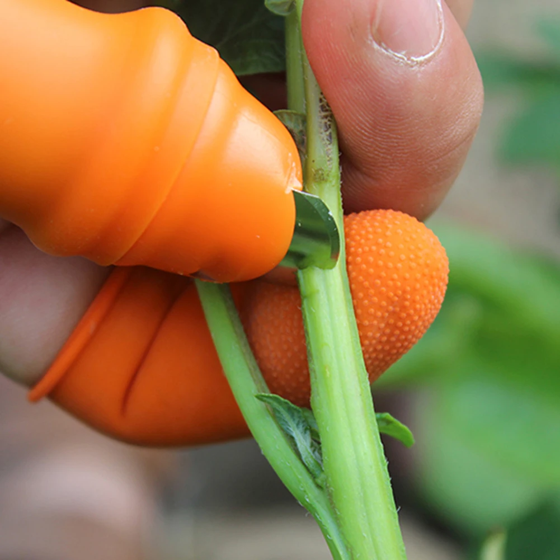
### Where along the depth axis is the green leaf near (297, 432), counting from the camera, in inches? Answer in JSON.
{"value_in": 5}

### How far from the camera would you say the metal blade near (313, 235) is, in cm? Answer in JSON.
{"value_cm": 11}

